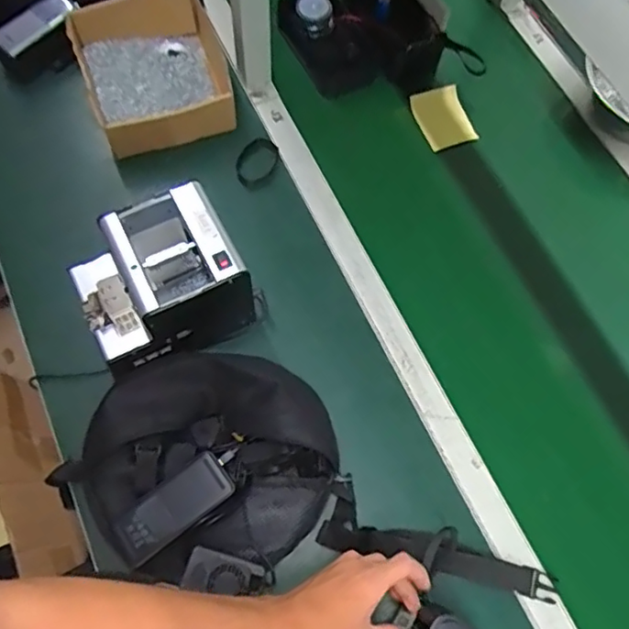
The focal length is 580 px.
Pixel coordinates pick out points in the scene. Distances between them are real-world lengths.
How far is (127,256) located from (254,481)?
297 millimetres

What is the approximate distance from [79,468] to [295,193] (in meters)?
0.436

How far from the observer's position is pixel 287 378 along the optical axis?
0.641 meters

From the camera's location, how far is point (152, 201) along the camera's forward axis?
0.615m

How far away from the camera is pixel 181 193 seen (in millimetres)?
613

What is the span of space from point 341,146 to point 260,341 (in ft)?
1.142

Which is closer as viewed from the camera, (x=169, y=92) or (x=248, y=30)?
(x=248, y=30)

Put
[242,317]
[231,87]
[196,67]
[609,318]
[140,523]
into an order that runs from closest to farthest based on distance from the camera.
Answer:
[140,523] → [242,317] → [231,87] → [196,67] → [609,318]

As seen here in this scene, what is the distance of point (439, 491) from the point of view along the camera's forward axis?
66.6 centimetres

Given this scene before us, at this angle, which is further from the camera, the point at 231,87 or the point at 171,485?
the point at 231,87

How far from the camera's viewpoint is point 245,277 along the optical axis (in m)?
0.601

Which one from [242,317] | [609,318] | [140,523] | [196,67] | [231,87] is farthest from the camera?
[609,318]

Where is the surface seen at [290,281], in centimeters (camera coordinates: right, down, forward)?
(-3.2, -4.3, 75.7)

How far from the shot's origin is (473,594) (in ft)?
1.953

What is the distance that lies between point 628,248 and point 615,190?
3.57 inches

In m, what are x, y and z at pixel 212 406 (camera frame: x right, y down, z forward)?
(-0.112, 0.101, 0.635)

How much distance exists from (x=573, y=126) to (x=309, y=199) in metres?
0.453

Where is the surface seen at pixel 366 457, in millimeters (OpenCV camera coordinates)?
(60, 167, 678)

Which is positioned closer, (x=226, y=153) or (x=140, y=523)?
(x=140, y=523)

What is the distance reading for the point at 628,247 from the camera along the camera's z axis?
0.899m

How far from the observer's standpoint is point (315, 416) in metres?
0.652

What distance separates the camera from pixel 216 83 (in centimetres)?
80.0
